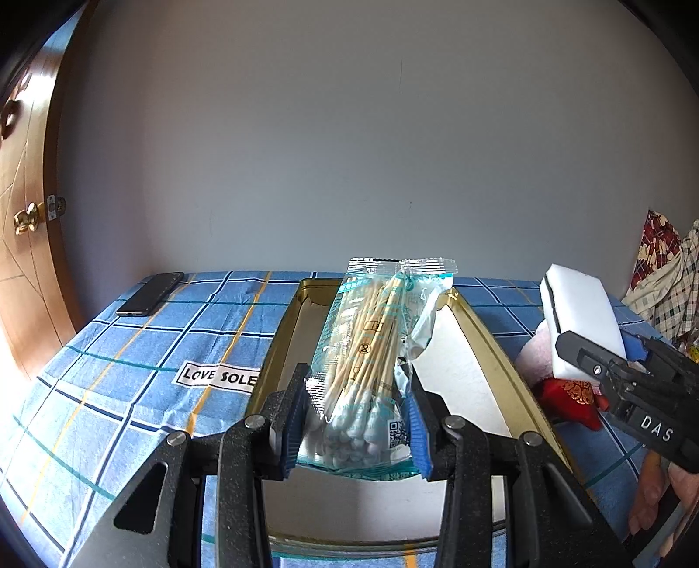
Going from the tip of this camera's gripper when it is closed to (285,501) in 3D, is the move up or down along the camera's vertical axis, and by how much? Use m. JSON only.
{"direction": "down", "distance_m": 0.096}

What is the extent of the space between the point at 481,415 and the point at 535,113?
0.60 m

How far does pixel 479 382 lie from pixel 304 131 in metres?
0.45

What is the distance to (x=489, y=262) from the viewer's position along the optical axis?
1.724 ft

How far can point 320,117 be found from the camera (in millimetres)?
385

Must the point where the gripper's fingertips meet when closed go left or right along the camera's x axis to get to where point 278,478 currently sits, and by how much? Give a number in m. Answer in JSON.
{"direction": "left", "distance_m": 0.021}

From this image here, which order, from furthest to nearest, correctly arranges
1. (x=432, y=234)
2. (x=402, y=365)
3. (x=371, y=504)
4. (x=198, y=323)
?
(x=432, y=234), (x=198, y=323), (x=371, y=504), (x=402, y=365)

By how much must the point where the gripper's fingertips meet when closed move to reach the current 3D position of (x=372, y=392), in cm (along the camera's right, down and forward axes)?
(0.8, -0.1, -3.6)

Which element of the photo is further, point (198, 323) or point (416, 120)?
point (416, 120)

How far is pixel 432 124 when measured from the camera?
397 mm

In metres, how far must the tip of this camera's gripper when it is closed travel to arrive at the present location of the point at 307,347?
0.16

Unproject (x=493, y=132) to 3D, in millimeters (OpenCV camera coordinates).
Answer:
(281, -330, 398)

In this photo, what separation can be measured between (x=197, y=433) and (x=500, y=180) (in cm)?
61.6

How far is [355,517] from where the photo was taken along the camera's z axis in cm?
12.4

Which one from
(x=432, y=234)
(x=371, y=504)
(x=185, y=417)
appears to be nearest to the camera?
(x=371, y=504)

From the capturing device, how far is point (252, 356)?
0.27 m

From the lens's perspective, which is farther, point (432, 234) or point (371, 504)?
point (432, 234)

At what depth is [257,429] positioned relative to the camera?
70 mm

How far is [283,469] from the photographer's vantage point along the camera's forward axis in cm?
6.3

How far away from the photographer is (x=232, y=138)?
1.259 feet

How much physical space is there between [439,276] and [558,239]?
617 mm

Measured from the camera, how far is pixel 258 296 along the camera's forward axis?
0.40 m

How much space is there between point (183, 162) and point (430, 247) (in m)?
0.52

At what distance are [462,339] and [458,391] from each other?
75 millimetres

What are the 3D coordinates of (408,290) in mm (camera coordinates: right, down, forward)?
(28, -4, 128)

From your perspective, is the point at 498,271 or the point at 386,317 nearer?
the point at 386,317

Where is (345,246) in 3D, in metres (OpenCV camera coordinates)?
(-0.009, -0.099, 0.493)
